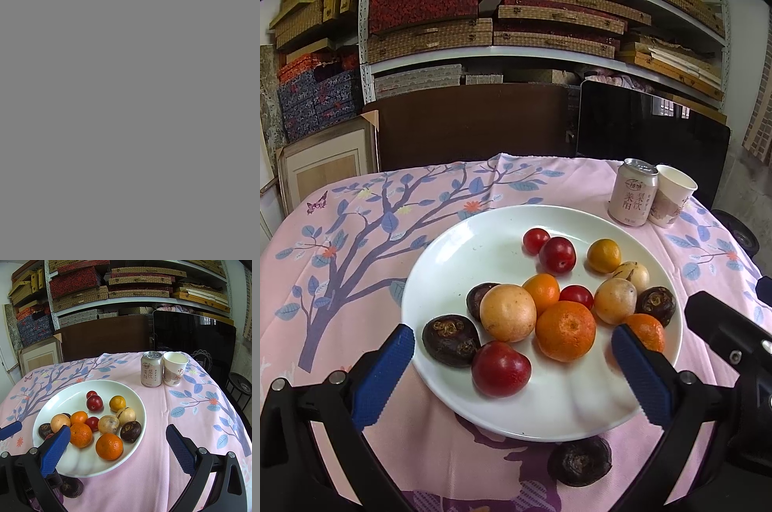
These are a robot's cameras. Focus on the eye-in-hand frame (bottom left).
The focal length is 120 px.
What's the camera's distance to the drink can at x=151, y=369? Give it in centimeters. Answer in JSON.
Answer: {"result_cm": 31.0}
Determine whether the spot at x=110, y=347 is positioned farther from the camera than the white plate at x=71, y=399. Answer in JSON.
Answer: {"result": true}
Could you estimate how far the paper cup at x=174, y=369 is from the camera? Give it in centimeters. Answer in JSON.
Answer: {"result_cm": 29.5}
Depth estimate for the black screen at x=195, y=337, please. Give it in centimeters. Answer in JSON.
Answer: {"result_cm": 89.5}
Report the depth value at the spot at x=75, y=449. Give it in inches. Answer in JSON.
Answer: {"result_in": 7.7}
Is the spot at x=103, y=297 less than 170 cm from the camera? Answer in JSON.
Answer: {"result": true}
